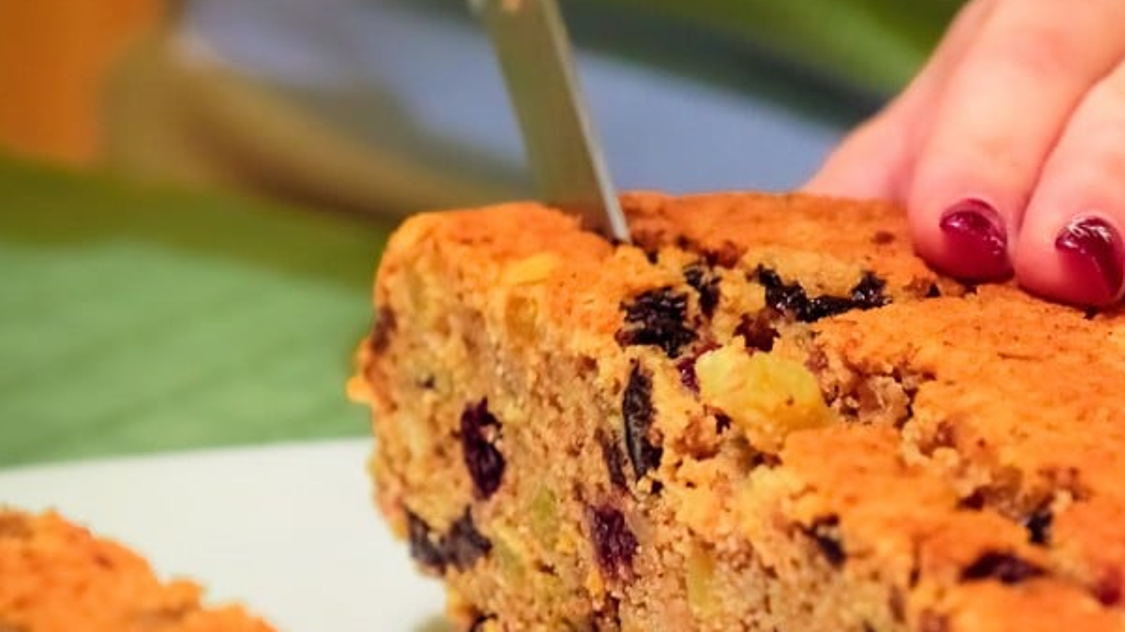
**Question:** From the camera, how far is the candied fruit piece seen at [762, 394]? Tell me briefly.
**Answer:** It's 29.2 cm away.

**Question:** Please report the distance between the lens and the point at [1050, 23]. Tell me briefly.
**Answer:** It's 36.8 cm away.

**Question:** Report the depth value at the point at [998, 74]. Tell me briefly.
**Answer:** It's 35.4 cm away.

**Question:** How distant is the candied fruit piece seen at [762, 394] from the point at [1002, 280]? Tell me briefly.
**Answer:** About 4.6 cm.

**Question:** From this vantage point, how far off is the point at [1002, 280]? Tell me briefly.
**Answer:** Roughly 32.5 cm.

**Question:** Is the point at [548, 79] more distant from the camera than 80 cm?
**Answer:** no

